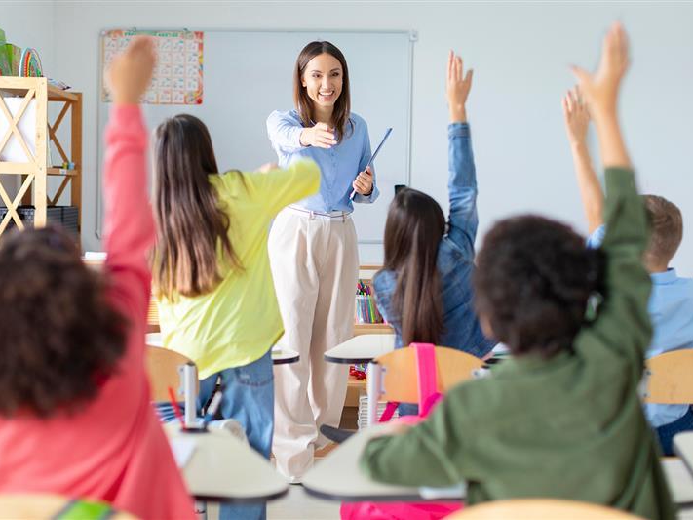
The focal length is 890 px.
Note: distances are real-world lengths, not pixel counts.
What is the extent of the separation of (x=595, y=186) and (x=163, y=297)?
1.14m

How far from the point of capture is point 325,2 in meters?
5.52

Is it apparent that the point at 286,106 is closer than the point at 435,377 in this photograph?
No

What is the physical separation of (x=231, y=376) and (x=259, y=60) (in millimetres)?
3583

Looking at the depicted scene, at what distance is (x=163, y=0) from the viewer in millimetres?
5534

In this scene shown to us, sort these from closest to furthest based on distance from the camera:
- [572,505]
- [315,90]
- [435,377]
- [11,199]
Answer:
[572,505], [435,377], [315,90], [11,199]

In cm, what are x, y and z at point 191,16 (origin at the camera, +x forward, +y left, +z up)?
(553, 97, 152)

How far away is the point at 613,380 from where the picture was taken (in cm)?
129

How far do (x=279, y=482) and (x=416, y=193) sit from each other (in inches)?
40.3

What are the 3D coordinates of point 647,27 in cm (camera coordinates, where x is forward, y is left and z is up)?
(556, -188, 145)

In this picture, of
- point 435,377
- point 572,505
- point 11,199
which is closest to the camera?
point 572,505

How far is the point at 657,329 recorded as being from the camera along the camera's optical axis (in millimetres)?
2486

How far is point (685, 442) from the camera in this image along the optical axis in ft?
5.92

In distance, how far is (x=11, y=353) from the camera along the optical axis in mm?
1175

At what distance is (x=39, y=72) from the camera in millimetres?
4709

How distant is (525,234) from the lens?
134 cm

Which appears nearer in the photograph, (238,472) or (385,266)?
(238,472)

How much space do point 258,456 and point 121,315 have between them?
0.49 metres

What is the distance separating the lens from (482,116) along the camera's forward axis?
562 centimetres

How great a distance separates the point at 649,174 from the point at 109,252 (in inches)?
192

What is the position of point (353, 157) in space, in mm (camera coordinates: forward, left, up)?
(3586, -28, 414)

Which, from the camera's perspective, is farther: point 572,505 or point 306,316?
point 306,316

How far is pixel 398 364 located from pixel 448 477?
32.0 inches
